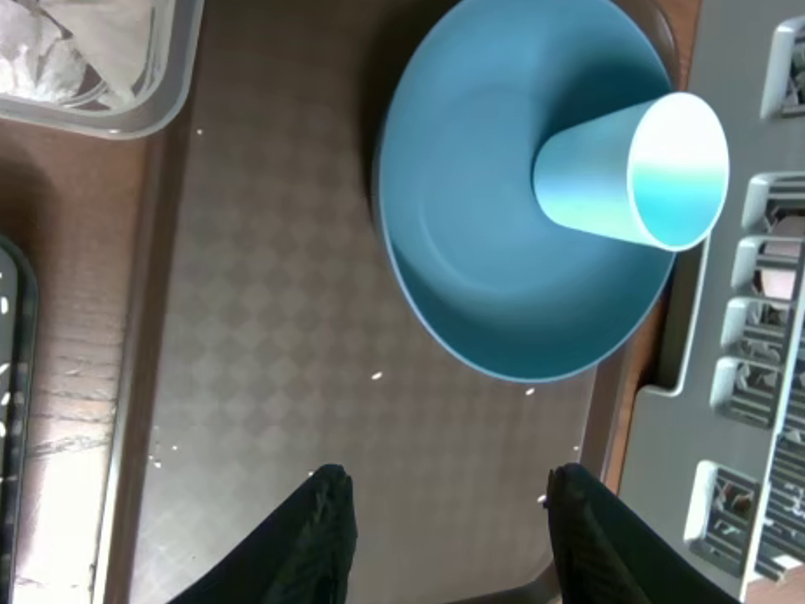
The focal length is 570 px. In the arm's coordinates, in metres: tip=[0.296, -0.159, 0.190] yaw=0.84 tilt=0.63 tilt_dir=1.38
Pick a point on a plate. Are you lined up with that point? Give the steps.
Plate: at (533, 292)
Spot straight below the gripper: (217, 313)
Offset right in the picture ≈ 0.180 m
Offset up in the picture ≈ -0.001 m
Picture right, in the arm's axes = (cos(yaw), sin(yaw)) = (cos(0.84), sin(0.84)) = (0.667, 0.745)
Picture up, in the arm's axes = (-sin(yaw), cos(yaw)) = (-0.745, 0.667)
Move = offset right × picture right + offset up × picture up = 0.180 × (0.667, 0.745) + (-0.001) × (-0.745, 0.667) = (0.121, 0.133) m
Goal = tip + move = (0.296, -0.159) + (0.121, 0.133) = (0.417, -0.026) m
Length of the move = √(0.121² + 0.133²) = 0.180 m
Lined up (within 0.02 m)? 0.180 ≥ 0.02, so no
